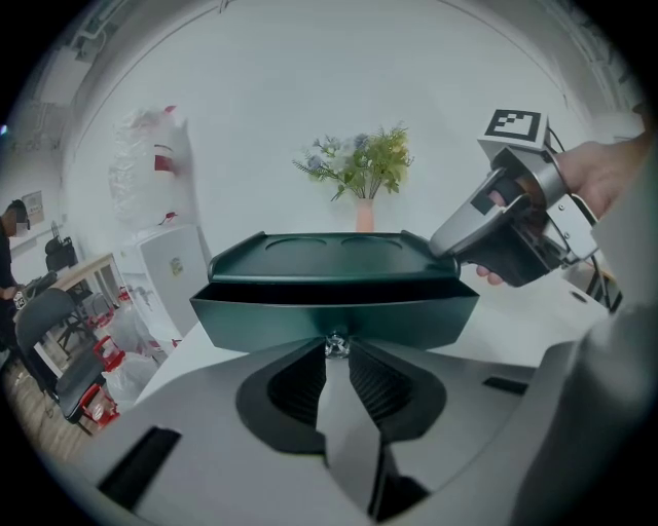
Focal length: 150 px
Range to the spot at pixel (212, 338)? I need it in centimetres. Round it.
Around 13 cm.
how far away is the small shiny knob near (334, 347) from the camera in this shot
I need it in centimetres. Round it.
Around 11 cm.
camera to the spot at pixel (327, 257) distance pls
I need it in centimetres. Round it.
Around 16 cm.
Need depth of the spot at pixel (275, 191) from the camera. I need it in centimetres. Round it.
Around 50 cm.
